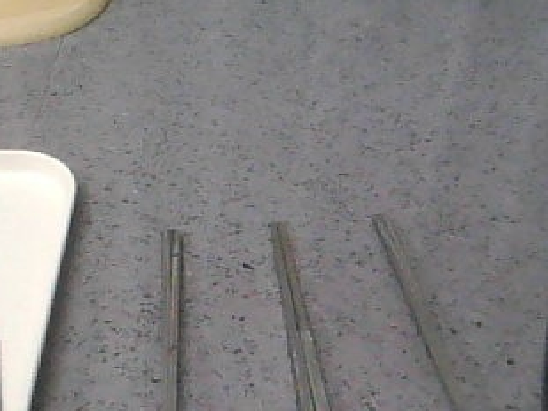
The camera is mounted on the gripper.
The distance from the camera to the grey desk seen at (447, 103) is 54 cm.
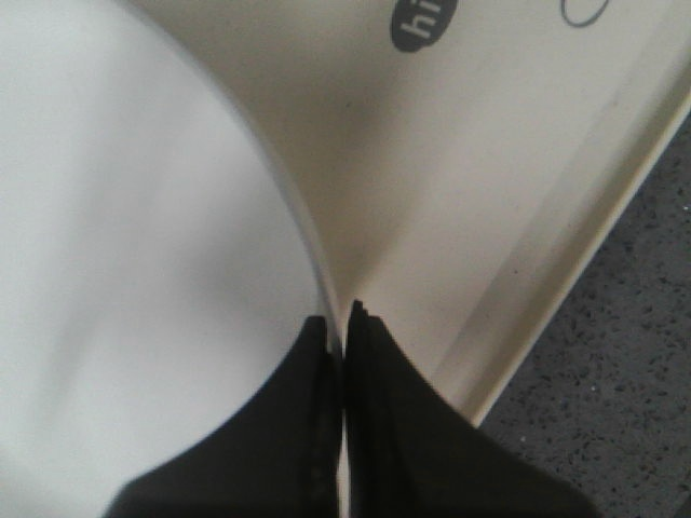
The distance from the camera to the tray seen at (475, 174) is 18 cm.
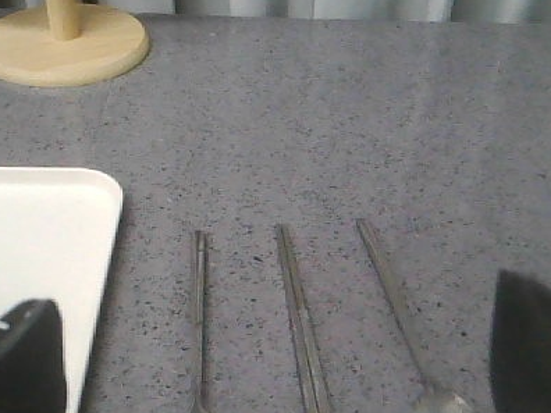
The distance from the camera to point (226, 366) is 36 cm.
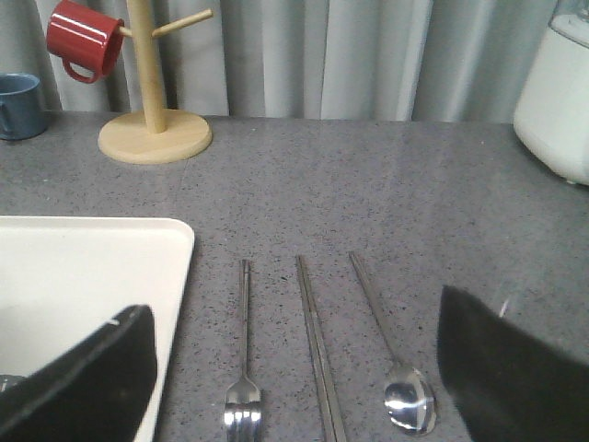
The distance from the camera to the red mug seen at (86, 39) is 52 cm.
